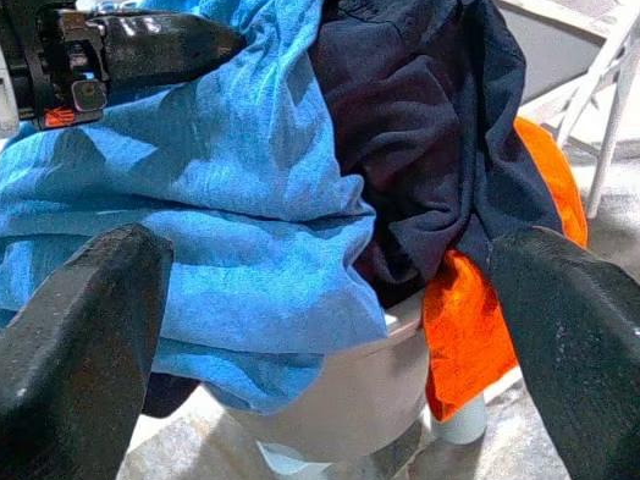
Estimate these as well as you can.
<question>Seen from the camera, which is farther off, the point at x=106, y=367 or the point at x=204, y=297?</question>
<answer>The point at x=204, y=297 is the more distant one.</answer>
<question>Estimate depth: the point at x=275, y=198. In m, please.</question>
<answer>The camera is 0.211 meters from the point at x=275, y=198.</answer>
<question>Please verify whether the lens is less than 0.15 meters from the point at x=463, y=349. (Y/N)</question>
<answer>N</answer>
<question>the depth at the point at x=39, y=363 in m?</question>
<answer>0.058 meters or so.</answer>
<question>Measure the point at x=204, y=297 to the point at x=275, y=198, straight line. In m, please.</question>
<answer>My estimate is 0.052 meters.</answer>
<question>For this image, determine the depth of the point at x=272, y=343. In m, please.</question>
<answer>Approximately 0.211 meters.</answer>
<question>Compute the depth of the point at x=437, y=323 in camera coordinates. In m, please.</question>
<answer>Its depth is about 0.225 meters.</answer>
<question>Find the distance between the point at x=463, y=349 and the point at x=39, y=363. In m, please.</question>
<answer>Approximately 0.206 meters.</answer>
